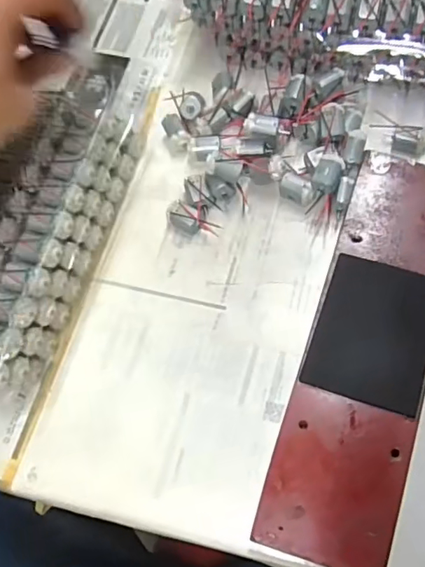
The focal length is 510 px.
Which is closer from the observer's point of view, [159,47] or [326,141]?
[326,141]

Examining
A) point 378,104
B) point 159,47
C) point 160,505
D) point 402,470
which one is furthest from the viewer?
point 159,47

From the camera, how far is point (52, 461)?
360mm

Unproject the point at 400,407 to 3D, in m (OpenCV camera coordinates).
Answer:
(0.121, 0.080, 0.307)

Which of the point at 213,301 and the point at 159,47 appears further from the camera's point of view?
the point at 159,47

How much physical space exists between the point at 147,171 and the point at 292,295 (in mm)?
165

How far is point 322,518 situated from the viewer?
0.29m

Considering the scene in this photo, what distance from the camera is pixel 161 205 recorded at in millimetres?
430

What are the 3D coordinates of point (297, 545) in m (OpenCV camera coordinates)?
(0.051, 0.158, 0.288)

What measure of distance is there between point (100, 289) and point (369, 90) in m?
0.28

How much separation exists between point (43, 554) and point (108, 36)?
1.599ft

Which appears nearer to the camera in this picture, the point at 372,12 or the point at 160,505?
the point at 160,505

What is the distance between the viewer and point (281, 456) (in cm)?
31.1

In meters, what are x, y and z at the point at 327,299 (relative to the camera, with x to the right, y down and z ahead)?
(0.081, 0.012, 0.346)

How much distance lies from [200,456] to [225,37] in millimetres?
346

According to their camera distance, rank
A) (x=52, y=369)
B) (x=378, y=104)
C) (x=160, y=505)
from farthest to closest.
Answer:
(x=378, y=104) > (x=52, y=369) > (x=160, y=505)

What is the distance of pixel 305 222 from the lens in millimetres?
403

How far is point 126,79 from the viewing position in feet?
1.60

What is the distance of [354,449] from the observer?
30.4cm

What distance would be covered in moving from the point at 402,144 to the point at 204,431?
274 mm

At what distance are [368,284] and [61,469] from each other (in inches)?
9.80

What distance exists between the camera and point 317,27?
405 millimetres

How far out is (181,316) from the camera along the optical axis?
1.268 feet
